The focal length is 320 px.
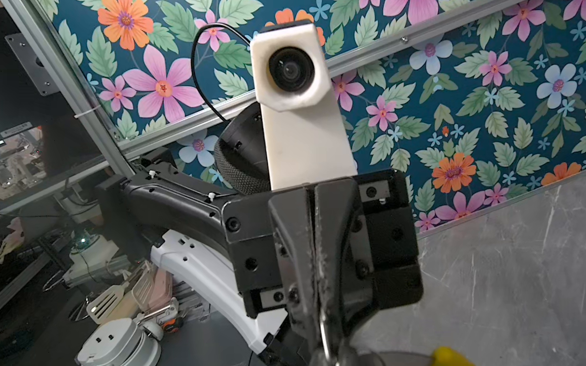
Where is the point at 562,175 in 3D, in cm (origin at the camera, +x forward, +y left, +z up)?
(71.1, -65.3, 1.7)

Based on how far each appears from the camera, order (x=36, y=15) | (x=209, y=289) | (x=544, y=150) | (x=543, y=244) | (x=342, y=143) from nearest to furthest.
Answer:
1. (x=342, y=143)
2. (x=209, y=289)
3. (x=543, y=244)
4. (x=36, y=15)
5. (x=544, y=150)

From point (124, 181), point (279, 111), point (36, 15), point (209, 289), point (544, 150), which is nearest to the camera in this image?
point (279, 111)

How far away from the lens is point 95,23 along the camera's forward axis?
0.61 meters

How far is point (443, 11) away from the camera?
23.04 inches

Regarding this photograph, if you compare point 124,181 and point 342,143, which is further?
point 124,181

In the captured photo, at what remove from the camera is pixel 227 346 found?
66.8cm

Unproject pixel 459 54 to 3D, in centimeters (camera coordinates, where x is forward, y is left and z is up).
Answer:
(61.7, -34.0, 24.4)

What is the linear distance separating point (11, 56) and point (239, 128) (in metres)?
0.70

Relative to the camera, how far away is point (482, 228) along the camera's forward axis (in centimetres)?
63.6

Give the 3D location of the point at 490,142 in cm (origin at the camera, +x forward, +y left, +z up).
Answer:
(68.7, -45.0, 8.6)

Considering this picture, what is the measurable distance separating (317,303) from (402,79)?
0.63 m

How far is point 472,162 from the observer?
2.321ft

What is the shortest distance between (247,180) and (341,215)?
0.440ft

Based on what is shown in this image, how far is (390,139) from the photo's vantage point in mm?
693

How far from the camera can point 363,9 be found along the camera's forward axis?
0.59 m

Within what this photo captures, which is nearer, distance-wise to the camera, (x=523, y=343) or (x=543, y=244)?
(x=523, y=343)

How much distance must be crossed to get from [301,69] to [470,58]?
2.017 ft

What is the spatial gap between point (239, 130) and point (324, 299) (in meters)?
0.18

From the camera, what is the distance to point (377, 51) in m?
0.60

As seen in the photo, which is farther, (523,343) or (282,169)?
(523,343)

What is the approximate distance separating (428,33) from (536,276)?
0.45m

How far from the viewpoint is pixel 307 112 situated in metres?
0.17
